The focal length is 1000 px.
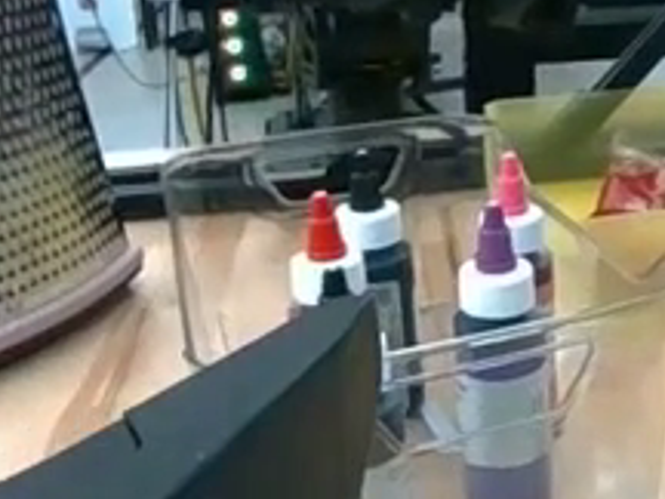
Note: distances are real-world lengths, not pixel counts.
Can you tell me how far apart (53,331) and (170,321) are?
5.9cm

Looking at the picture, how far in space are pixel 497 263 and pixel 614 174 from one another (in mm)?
313

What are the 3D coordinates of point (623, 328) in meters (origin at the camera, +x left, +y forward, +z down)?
(-0.094, 0.316, 0.026)

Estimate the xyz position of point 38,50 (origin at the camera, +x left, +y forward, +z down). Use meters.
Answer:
(0.149, 0.568, -0.106)

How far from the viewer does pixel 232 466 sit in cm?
7.6

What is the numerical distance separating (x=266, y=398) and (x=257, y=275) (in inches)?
21.71

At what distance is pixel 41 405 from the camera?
20.67 inches

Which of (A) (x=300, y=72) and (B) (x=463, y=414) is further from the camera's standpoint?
(A) (x=300, y=72)

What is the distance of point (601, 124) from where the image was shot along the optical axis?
704mm

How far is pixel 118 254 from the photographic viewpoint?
62.5 centimetres

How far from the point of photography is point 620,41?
3.405 feet

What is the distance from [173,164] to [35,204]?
0.192 meters

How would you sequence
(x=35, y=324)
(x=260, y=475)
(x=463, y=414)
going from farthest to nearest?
(x=35, y=324)
(x=463, y=414)
(x=260, y=475)

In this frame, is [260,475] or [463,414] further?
[463,414]

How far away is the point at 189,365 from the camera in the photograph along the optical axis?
54.2 cm

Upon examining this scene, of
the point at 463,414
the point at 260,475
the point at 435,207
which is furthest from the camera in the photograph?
the point at 435,207

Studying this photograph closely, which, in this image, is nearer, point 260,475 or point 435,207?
point 260,475

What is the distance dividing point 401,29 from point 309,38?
0.215ft

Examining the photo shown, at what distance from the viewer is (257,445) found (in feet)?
0.263

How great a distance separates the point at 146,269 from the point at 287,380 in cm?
58.6

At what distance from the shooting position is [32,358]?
571mm

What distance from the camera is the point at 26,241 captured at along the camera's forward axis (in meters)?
0.564

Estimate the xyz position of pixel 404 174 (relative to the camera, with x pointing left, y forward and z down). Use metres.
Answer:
(-0.054, 0.738, -0.055)
